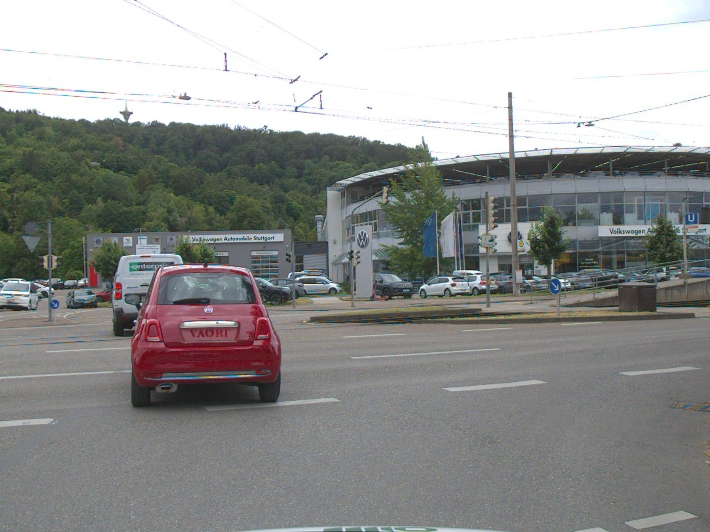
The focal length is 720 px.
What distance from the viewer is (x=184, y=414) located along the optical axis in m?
7.31

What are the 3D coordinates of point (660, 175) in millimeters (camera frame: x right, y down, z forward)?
(30917, -8693, 72950)

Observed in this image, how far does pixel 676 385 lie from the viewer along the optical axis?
941cm

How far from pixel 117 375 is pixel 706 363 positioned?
8.97 metres

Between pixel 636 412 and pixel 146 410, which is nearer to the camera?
pixel 146 410

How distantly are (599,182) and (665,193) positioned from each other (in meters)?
6.95

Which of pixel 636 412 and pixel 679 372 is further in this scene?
pixel 679 372

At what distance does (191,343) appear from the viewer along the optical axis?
7049 mm

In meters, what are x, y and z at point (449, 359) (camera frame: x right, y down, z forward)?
(1.53, 1.45, 11.65)

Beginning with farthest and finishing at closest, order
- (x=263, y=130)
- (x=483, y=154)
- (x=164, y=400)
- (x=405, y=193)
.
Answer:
(x=405, y=193) → (x=483, y=154) → (x=263, y=130) → (x=164, y=400)

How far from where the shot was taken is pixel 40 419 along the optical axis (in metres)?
7.08

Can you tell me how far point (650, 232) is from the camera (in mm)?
71646

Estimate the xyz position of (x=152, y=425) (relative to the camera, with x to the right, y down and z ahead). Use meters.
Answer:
(-1.96, 1.48, 6.90)

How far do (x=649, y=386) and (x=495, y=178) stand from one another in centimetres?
6720

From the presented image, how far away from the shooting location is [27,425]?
6.79 meters

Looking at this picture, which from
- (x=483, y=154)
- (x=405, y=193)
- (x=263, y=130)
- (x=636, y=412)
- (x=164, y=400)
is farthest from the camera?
(x=405, y=193)

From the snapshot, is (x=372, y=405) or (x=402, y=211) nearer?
(x=372, y=405)

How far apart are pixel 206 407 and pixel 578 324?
12.7 m

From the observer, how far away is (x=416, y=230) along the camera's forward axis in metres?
69.2

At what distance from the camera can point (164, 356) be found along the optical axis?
701 cm

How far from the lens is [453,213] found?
6656 cm

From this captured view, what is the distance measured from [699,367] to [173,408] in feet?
25.4

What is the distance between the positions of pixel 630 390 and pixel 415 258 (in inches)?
2368
